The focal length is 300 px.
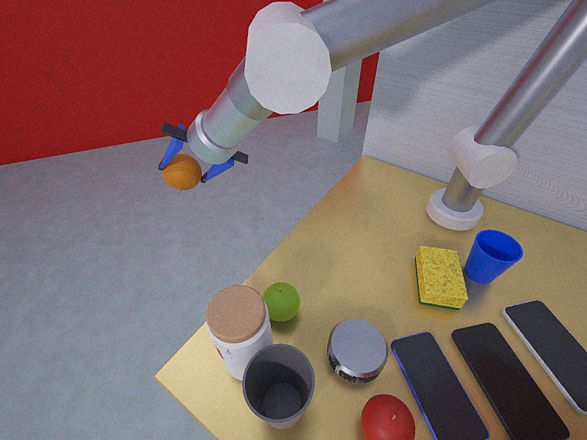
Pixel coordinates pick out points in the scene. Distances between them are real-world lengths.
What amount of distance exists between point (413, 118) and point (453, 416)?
589 mm

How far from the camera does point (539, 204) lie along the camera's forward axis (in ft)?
2.15

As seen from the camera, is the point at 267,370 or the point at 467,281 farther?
the point at 467,281

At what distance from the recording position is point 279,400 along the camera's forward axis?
40.9 centimetres

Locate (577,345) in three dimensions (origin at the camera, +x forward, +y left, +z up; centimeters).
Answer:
(45.0, -42.4, -18.7)

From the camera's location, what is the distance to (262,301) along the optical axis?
361 millimetres

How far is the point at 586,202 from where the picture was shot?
0.60 m

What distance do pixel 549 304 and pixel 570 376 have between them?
122 mm

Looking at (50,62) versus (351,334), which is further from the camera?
(50,62)

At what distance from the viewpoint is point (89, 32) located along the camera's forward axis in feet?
5.95

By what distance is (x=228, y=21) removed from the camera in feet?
6.58

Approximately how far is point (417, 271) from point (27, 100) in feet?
8.31

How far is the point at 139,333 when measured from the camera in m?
1.26

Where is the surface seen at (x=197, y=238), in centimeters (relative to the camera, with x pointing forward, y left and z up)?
(162.8, 52.2, -10.1)

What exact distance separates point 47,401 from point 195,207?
3.488ft

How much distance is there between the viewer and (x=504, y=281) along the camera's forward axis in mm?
539

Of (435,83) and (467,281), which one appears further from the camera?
(435,83)
